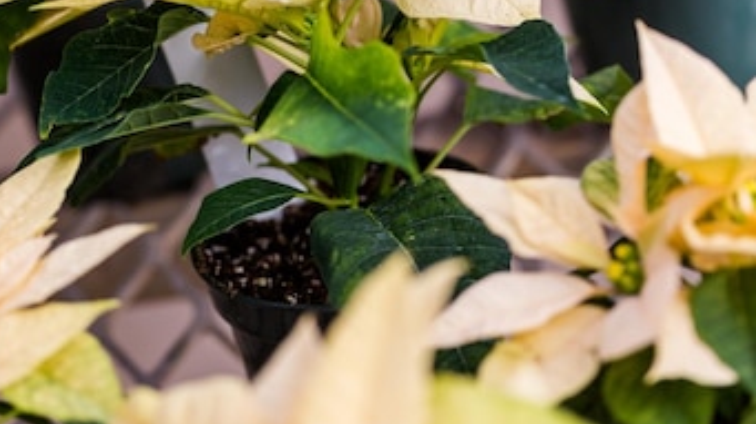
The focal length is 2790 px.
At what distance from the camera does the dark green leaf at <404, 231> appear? 3.8 ft.
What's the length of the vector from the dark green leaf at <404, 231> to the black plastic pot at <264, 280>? 0.3 ft.
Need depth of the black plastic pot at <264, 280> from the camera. 4.1 ft.
